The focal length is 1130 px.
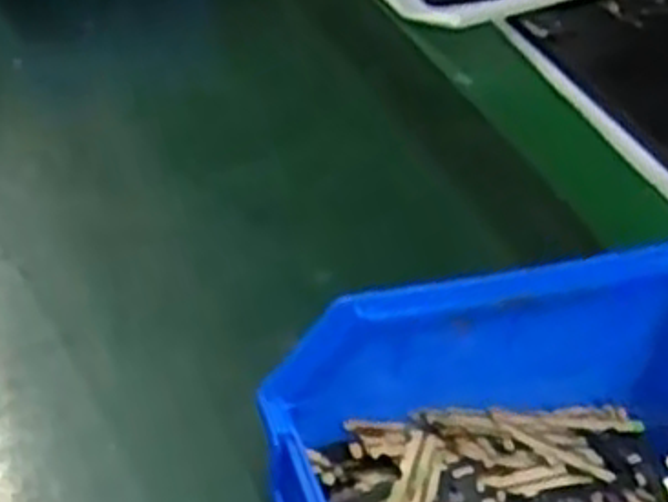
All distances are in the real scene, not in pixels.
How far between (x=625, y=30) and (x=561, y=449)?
1.059 feet

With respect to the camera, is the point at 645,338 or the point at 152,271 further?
the point at 152,271

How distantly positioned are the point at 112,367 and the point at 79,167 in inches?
4.89

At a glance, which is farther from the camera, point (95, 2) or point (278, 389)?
point (95, 2)

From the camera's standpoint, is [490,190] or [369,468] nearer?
[369,468]

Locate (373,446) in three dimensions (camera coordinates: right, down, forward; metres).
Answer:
(0.012, 0.061, 0.363)

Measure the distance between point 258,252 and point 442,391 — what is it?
0.380 ft

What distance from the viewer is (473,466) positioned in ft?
1.20

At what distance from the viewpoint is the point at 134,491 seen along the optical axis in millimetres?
370

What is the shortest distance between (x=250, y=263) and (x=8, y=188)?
0.384 ft

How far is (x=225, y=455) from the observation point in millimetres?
385

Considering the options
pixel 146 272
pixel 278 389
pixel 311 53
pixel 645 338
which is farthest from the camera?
pixel 311 53

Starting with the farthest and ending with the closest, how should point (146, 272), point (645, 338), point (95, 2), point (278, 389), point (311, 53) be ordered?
point (95, 2) → point (311, 53) → point (146, 272) → point (645, 338) → point (278, 389)

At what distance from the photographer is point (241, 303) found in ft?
1.45

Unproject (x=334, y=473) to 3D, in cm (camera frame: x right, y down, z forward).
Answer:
(0.0, 7.0, 36.3)

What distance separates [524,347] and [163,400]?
0.407 feet

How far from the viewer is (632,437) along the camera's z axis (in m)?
0.40

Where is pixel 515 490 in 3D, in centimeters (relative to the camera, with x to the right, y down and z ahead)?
(5.5, 7.3, 36.1)

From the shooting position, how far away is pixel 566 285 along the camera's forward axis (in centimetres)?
35.8

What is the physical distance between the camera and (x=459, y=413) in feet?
1.23

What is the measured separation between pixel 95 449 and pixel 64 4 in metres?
0.30

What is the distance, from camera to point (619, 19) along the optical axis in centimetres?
63.2

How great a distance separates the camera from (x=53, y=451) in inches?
14.57
